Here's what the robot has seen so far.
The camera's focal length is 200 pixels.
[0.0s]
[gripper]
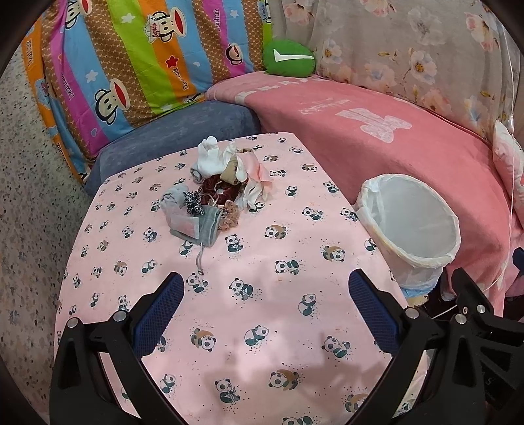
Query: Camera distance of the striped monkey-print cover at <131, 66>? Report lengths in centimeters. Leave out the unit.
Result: 57.1
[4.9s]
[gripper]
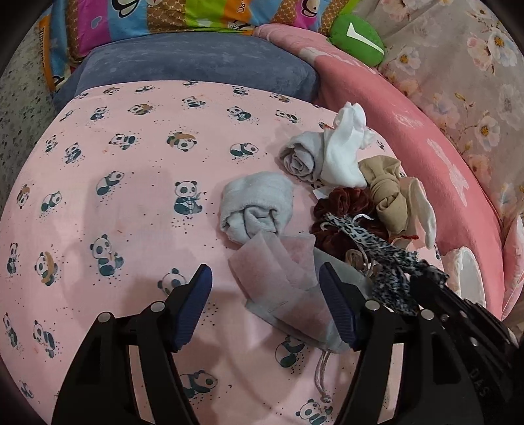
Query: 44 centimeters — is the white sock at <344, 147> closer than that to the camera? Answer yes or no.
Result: yes
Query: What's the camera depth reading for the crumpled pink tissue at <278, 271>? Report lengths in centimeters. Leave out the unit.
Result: 13.0
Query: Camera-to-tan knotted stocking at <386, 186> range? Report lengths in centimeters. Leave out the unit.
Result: 17.2
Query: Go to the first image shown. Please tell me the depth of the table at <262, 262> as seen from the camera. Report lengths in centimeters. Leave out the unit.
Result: 29.8
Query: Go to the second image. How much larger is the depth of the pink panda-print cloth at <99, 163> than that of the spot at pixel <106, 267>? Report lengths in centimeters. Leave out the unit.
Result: 3.7
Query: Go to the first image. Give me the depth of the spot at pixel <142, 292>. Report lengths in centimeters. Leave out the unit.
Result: 26.5
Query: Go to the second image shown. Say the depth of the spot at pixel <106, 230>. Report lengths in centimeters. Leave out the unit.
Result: 12.8
